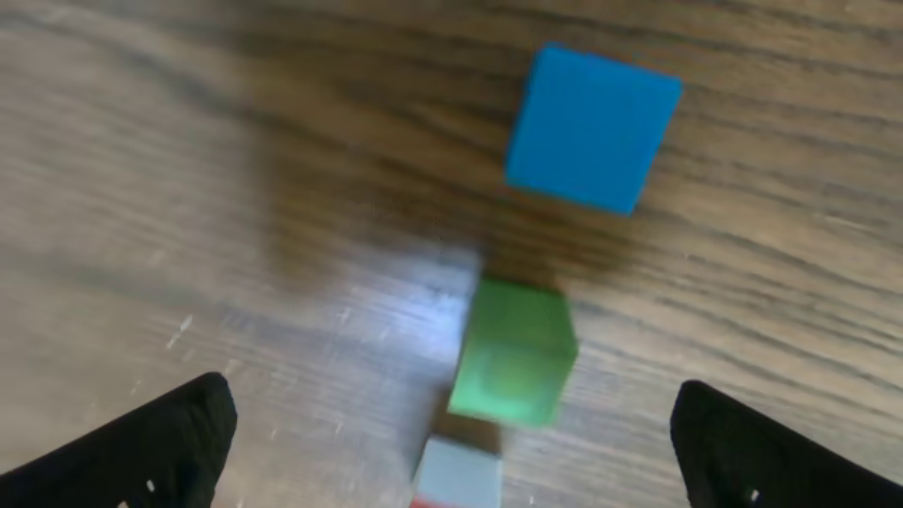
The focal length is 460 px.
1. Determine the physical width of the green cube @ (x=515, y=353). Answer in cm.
I'd put it at 2.6 centimeters.
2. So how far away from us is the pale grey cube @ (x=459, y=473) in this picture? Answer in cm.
Somewhere near 14.4 centimeters.
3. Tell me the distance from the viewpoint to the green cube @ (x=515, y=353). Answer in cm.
10.6 centimeters.
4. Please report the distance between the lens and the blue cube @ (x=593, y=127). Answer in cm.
About 8.6 centimeters from the camera.
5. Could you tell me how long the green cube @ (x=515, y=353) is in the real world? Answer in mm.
37 millimeters end to end.
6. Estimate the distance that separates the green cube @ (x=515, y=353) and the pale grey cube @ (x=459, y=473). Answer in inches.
The distance is about 2.4 inches.
